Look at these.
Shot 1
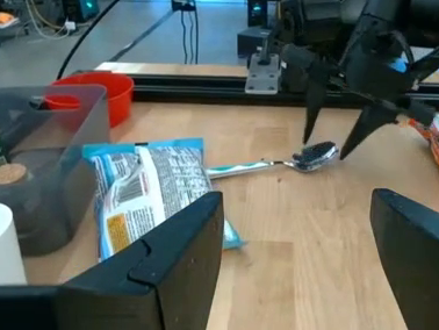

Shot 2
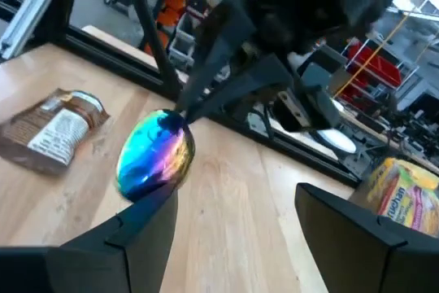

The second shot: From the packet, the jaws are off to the right as seen in the photo.
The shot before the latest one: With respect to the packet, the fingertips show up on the right side of the frame.
